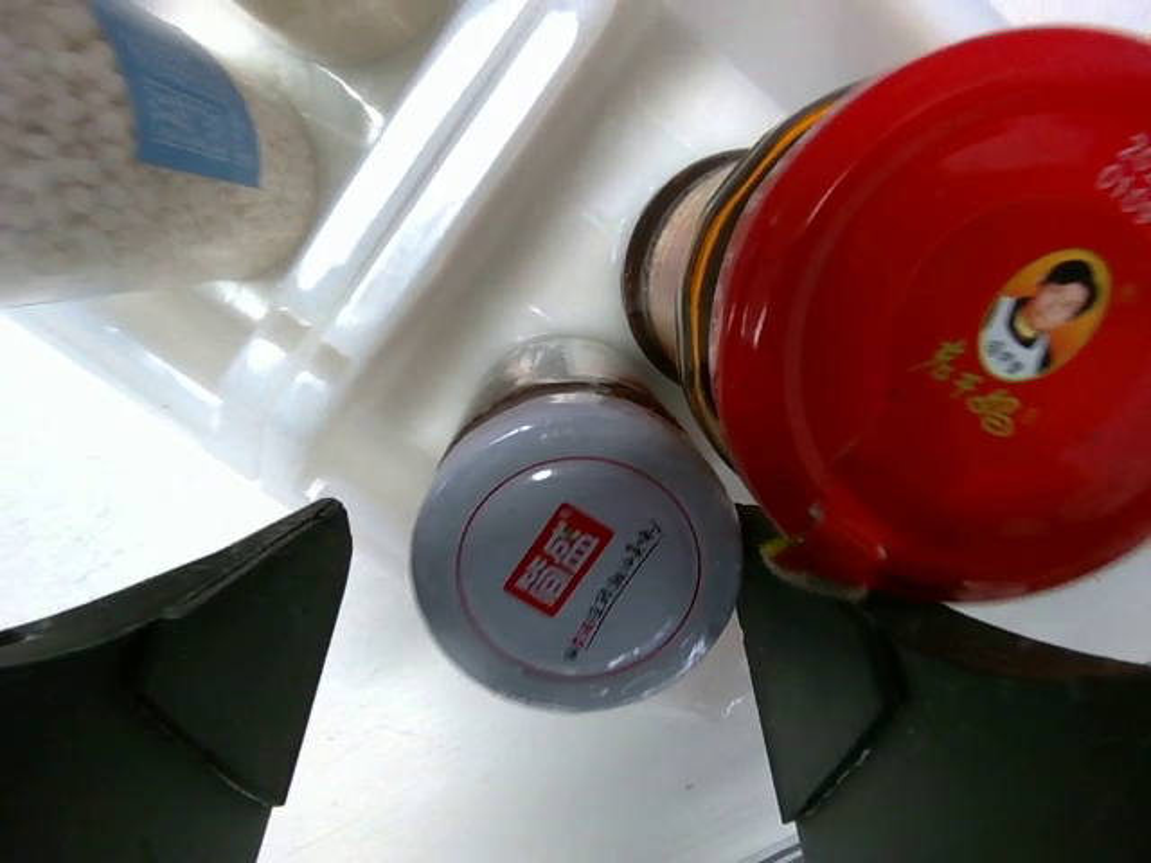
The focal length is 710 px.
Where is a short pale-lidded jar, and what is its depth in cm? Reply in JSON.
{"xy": [576, 570], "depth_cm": 11.8}
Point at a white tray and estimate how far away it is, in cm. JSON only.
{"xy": [448, 162], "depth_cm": 13.1}
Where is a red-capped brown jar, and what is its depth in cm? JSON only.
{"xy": [936, 308], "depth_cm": 7.9}
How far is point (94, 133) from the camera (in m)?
0.105
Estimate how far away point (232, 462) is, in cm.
18.4
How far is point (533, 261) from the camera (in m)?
0.208
